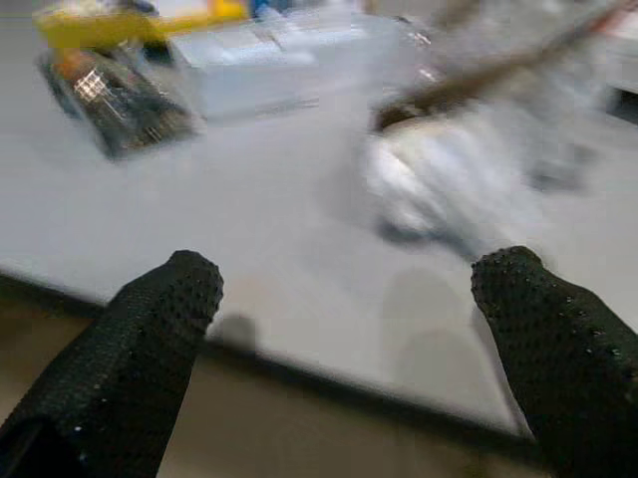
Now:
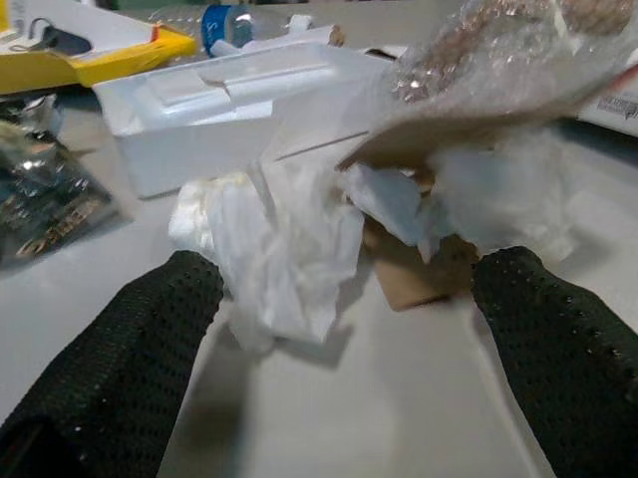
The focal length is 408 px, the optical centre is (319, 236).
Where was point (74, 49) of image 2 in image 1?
[143, 12]
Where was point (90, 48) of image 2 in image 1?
[155, 12]
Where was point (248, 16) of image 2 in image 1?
out of view
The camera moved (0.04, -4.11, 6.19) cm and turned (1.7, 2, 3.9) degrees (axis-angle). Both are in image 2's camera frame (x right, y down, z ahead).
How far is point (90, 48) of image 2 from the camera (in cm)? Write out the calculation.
Match in image 1: (155, 12)
Lens distortion: small
With the camera's turn undone = (155, 12) rotated by (-1.7, -2, -3.9) degrees = (126, 36)
Shift in x = 126 - 90 = 36 px
Pixels from centre = 126 - 319 = -193 px
Depth = (focal length * move right - pixels from centre * move ahead) / shift = (408 * 0.04 - (-193) * 6.19) / 36 = (16.32 - (-1194.67)) / 36 = 1210.99 / 36 = 33.6 cm
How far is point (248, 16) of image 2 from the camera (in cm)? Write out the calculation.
Match in image 1: out of view, so can't triangulate
Depth by eye: about 34.6 cm
